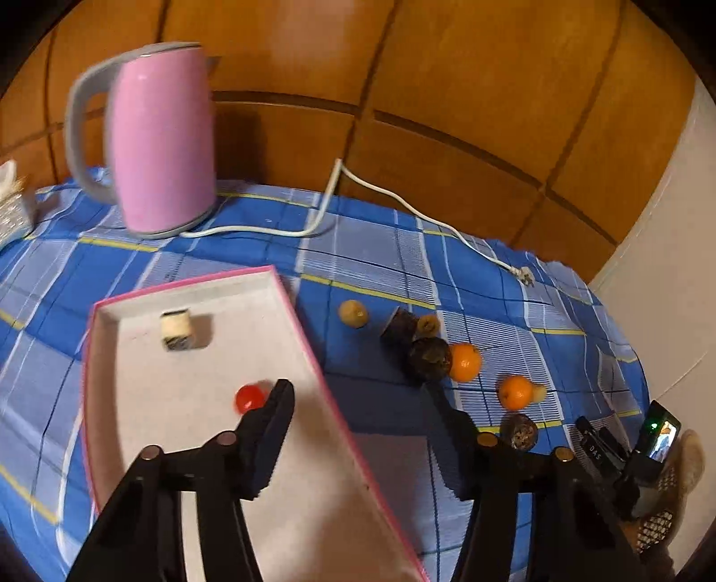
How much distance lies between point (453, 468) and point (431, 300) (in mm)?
280

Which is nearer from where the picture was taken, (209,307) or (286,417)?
(286,417)

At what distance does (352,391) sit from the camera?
8.97 inches

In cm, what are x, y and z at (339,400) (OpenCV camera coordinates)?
(-1.3, 7.3, 21.8)

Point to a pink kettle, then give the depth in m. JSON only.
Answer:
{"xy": [159, 139], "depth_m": 0.191}

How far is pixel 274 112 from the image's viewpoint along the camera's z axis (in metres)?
0.336

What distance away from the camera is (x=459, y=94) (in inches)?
12.14

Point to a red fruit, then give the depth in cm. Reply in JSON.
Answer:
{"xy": [249, 399], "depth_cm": 17.2}

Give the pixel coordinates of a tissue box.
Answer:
(11,206)

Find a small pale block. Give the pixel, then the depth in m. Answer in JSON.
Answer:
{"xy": [177, 329], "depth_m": 0.181}

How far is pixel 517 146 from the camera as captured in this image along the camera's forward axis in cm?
36.3

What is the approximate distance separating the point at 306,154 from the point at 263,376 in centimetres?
36.4

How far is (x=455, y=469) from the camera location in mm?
68

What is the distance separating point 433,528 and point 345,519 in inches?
2.88

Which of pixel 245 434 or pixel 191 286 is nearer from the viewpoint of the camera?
pixel 245 434

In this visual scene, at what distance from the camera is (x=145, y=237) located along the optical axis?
10.30 inches

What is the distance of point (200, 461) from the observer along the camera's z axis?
0.199ft

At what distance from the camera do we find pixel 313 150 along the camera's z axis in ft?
1.288

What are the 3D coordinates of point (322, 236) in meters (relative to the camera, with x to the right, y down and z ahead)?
(-0.044, -0.101, 0.357)

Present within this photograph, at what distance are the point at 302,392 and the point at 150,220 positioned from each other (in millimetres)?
272
